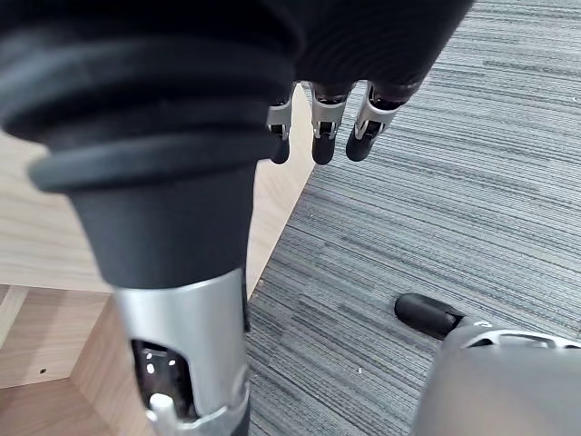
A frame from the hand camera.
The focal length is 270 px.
Input: the depth at the point at (x=260, y=405)?
Output: 59.7 cm
Input: The point at (x=177, y=292) further away than the point at (x=40, y=375)?
Output: no
Input: What depth would a depth sensor at the camera report for the point at (x=280, y=171)?
Output: 55.8 cm
Input: Distance from camera to the point at (x=357, y=411): does it exceed 24 cm?
Output: yes
Input: Find the distance between the point at (x=314, y=100) and the camera.
Output: 13.5 cm
Input: Need depth of the point at (x=24, y=247) from the camera.
Output: 23.9 cm
Input: The point at (x=177, y=292) to the point at (x=40, y=375), how far?
Output: 84.7 cm
